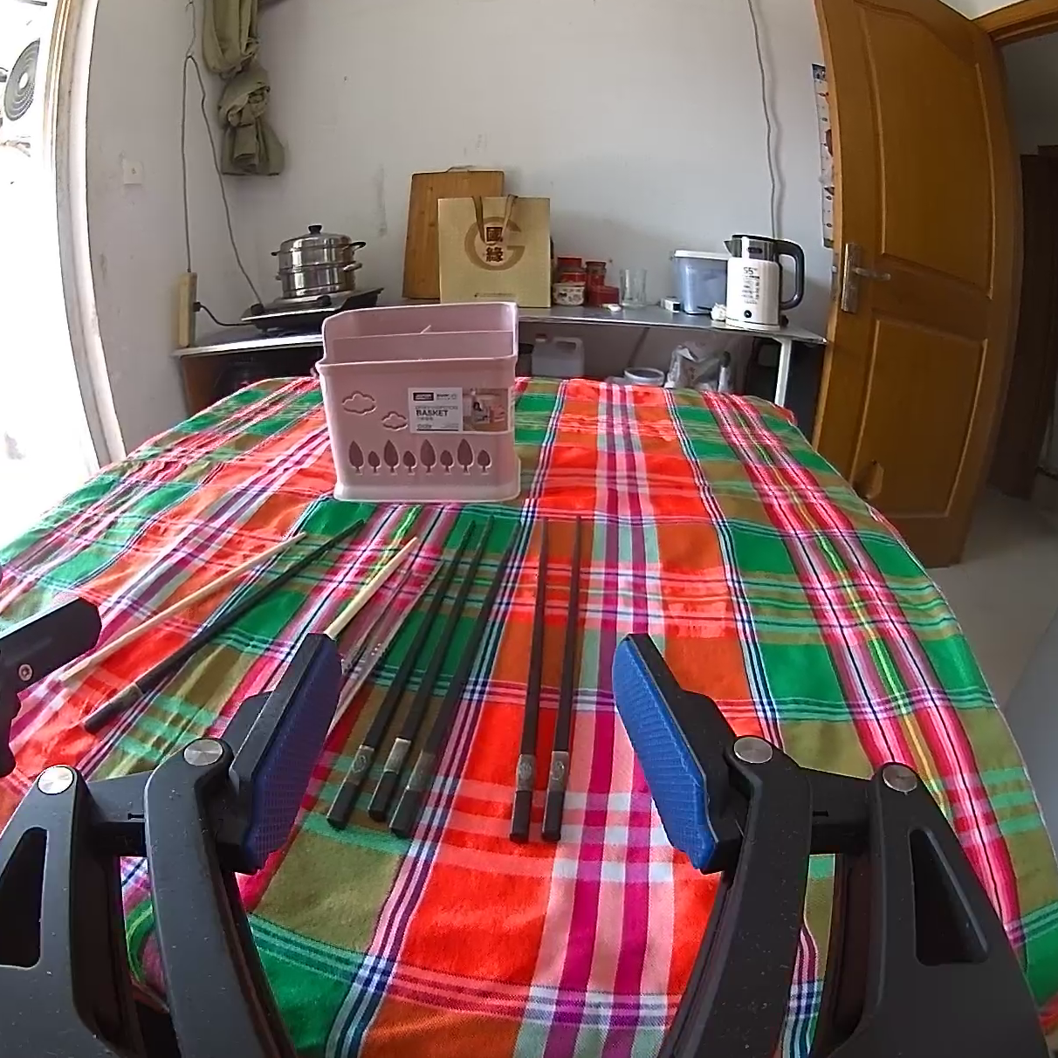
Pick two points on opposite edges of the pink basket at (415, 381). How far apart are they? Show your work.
True size ~ 13.7 cm
Opposite edges: (324, 405), (512, 401)
Size in pixels = sqrt((512 - 324)**2 + (405 - 401)**2) = 188 px
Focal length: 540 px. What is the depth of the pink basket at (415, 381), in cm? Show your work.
Distance from the camera = focal length * true size / size in pixels = 540 * 13.7 / 188 = 39.4 cm
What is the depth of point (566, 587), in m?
0.30
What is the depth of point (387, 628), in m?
0.28
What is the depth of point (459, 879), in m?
0.15
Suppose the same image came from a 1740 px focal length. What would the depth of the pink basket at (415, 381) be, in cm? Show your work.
Distance from the camera = focal length * true size / size in pixels = 1740 * 13.7 / 188 = 126.8 cm
